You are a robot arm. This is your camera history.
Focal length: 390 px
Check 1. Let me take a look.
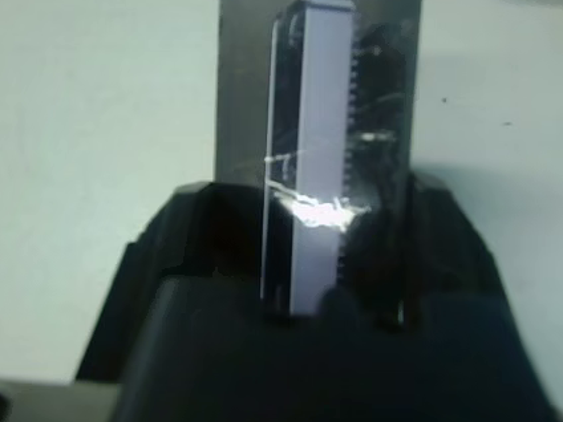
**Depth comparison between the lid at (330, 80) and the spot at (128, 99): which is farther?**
the spot at (128, 99)

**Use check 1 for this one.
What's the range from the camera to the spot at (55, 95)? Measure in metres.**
around 0.250 metres

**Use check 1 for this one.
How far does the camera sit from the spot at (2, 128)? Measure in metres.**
around 0.248 metres

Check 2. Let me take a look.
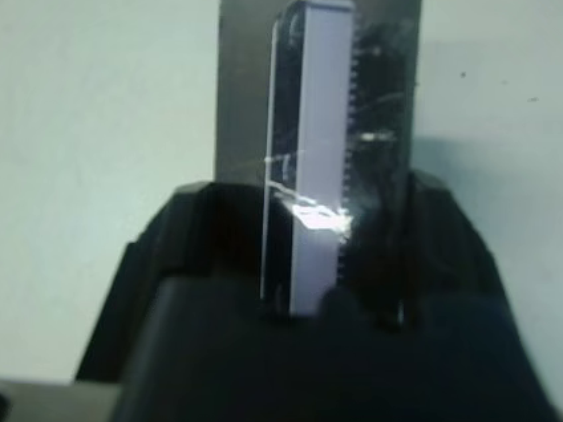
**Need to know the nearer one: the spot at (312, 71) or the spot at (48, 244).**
the spot at (312, 71)

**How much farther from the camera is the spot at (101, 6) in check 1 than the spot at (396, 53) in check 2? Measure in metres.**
0.185 metres

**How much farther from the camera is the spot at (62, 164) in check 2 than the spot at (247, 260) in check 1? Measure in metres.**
0.109 metres

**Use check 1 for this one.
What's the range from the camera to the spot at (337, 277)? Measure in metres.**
around 0.092 metres

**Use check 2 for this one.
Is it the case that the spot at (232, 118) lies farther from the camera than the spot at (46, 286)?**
no

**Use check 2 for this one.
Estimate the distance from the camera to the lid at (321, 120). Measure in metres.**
around 0.094 metres

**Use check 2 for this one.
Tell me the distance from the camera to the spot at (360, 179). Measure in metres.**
around 0.092 metres

